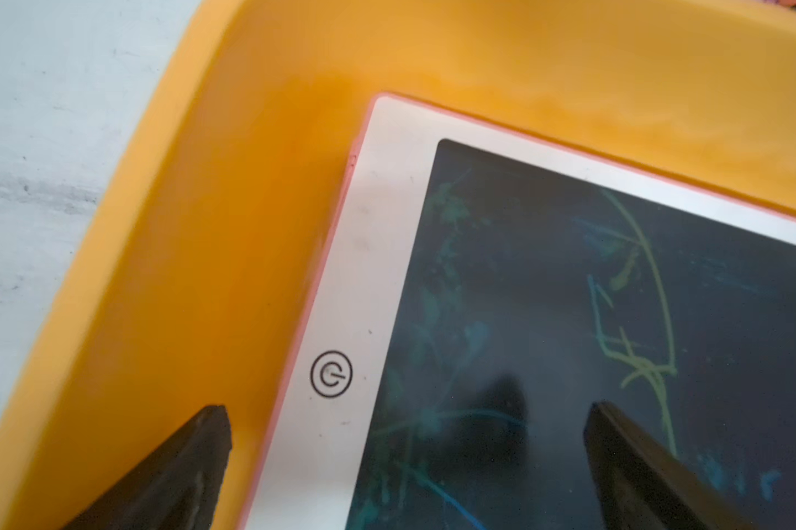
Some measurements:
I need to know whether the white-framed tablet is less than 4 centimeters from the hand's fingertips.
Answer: No.
